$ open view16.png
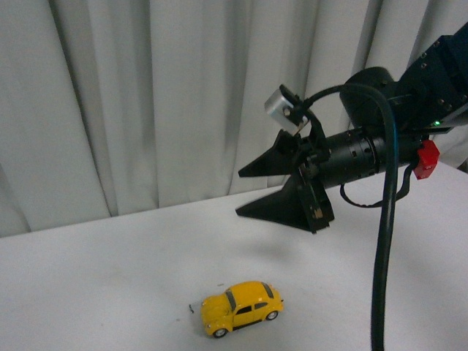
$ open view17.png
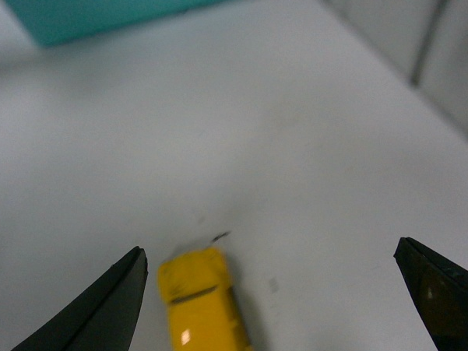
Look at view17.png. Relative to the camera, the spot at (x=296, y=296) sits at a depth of 10 inches.
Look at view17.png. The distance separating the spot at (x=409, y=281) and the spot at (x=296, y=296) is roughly 6 inches.
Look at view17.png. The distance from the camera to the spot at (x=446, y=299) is 3 inches.
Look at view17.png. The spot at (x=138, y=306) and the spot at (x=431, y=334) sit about 3 inches from each other.
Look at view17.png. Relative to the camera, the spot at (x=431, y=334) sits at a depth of 3 inches.
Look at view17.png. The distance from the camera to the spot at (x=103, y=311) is 3 inches.
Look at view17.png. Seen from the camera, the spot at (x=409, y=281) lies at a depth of 4 inches.
